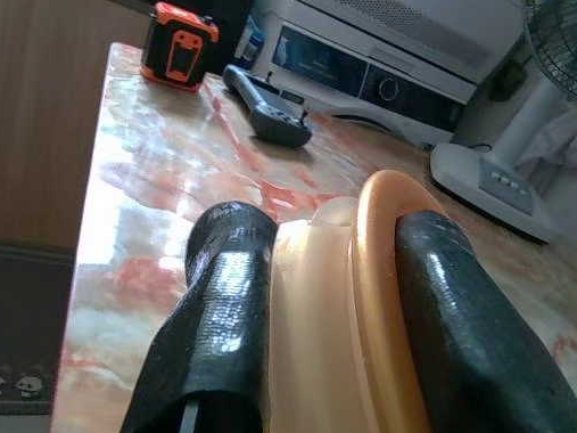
The point at (404, 192) is at a depth of 10.0 cm.
Of the point at (316, 264) and the point at (560, 112), the camera is farther from the point at (560, 112).
The point at (187, 25) has a depth from the camera of 49.2 cm.
From the viewpoint of this photo, the point at (407, 212) is 9.4 cm away.
Seen from the camera, of the point at (109, 401) and the point at (128, 128) the further one is the point at (128, 128).
Measured in 3D, the distance from the point at (128, 128) to the point at (187, 25) is 15.8 cm.
The point at (560, 112) and the point at (316, 264) are 92.1 cm apart.
The 3D distance between the point at (407, 212) and the point at (404, 192) comes to 0.7 cm.
